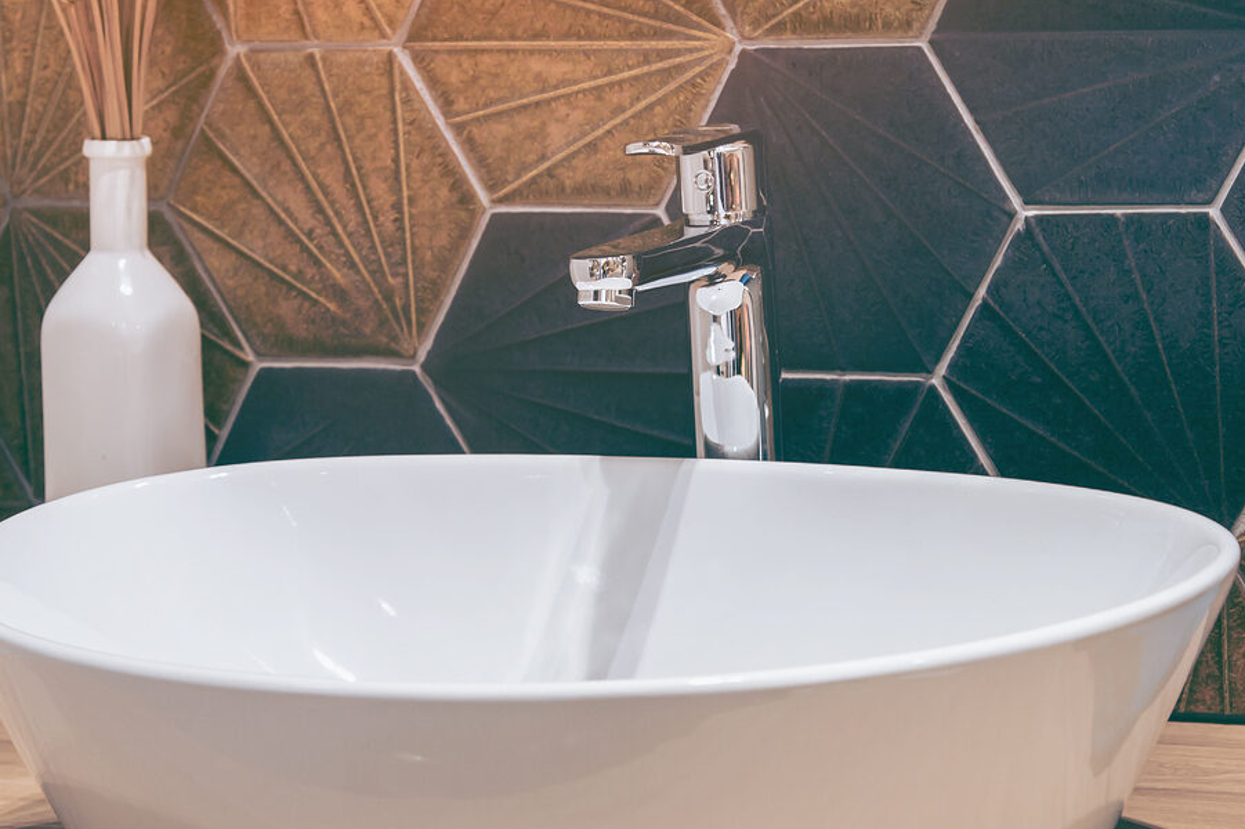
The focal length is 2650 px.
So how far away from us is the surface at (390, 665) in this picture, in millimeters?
1279
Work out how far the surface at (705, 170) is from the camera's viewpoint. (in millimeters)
1279
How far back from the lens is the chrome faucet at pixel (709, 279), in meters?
1.298
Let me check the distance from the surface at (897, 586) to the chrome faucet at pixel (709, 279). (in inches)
7.0
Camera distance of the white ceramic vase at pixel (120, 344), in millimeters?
1366
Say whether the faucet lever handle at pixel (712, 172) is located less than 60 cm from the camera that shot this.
no
